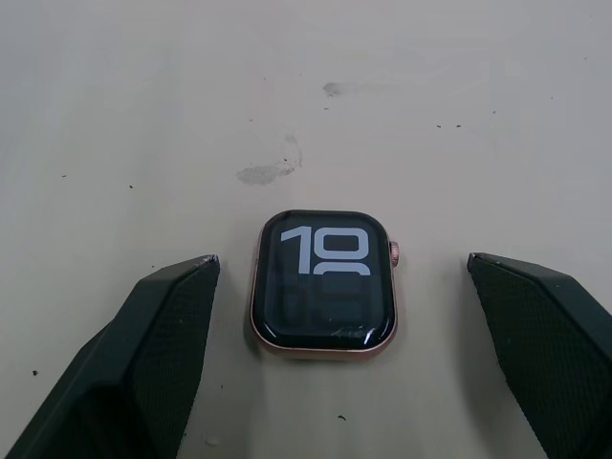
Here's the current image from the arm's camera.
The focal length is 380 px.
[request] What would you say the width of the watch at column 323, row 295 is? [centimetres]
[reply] About 3.5 centimeters
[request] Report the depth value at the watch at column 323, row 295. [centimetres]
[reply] About 9.0 centimeters
